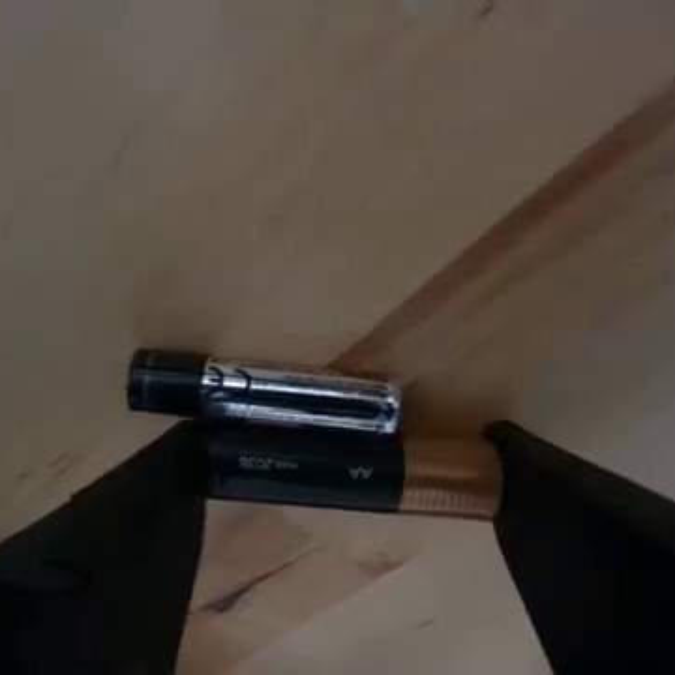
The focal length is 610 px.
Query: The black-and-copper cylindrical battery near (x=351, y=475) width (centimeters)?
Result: 1.2
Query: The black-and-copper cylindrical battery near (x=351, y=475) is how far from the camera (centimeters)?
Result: 9.6
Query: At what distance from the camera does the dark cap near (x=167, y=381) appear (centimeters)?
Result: 9.6
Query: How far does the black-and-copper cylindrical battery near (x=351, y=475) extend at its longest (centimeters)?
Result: 4.7
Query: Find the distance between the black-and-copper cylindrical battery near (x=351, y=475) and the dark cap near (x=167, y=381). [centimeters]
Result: 3.3
